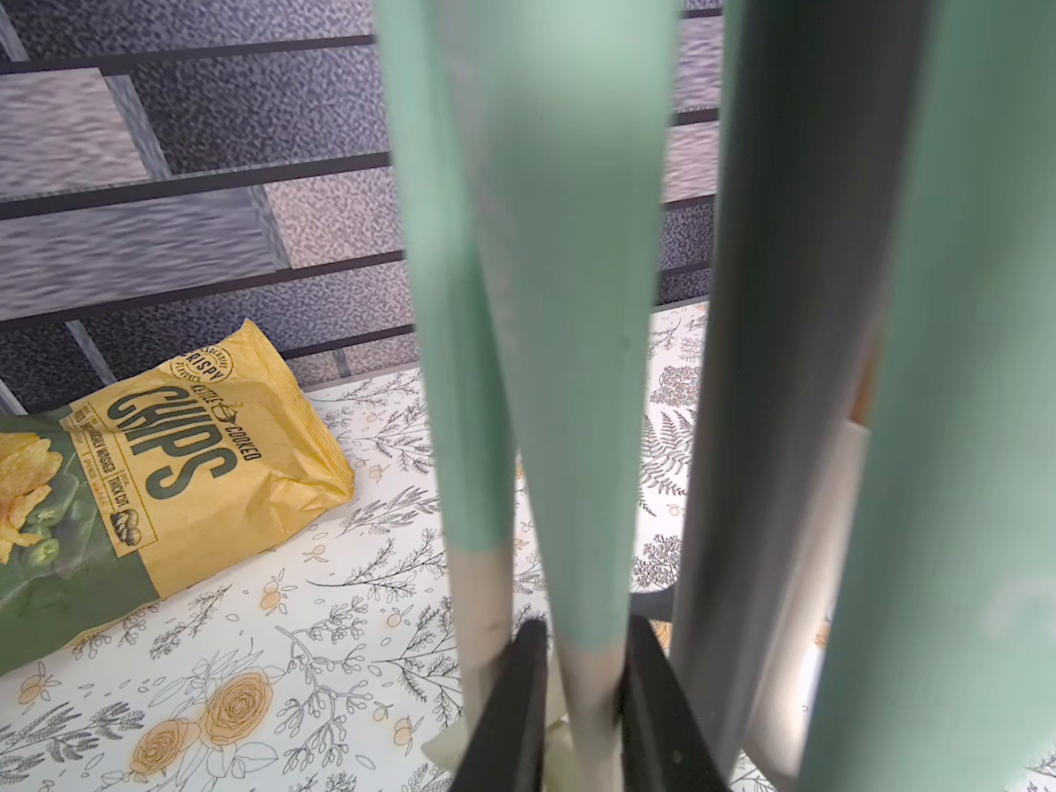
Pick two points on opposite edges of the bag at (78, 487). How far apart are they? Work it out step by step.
True size ≈ 15.1 cm
Endpoints: (42, 414), (138, 608)
Apparent size = sqrt((138 - 42)^2 + (608 - 414)^2) = 216 px
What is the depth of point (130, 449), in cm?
37.1
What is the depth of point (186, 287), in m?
0.500
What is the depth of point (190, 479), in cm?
37.3
